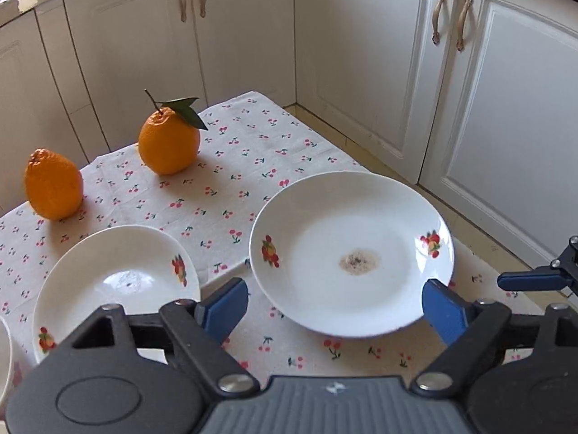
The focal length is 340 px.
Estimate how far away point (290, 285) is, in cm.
29.0
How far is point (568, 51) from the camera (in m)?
0.496
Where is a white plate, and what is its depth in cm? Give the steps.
Pixel: (342, 254)
Edge pixels: (249, 254), (453, 254)
Span in pixels = 453 − 249 = 204 px
Actual span ≈ 17.7 cm
Distance = focal length × actual span ÷ span in pixels = 340 × 17.7 ÷ 204 = 29.5 cm
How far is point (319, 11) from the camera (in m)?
0.985
